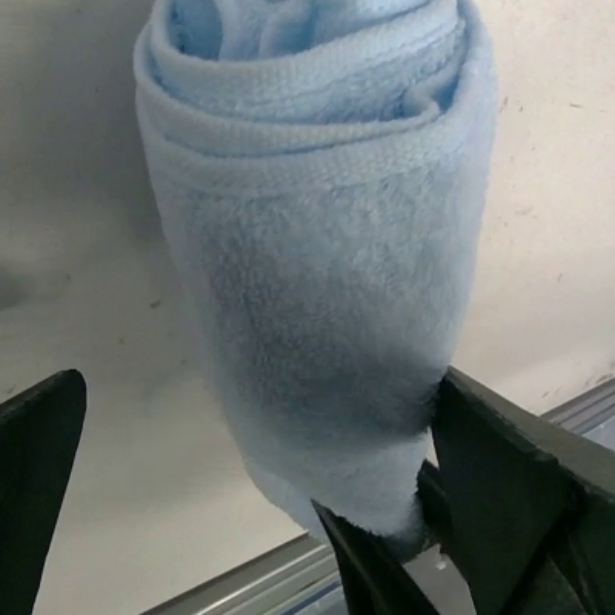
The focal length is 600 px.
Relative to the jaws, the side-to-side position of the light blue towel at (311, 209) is 1.2 cm right.
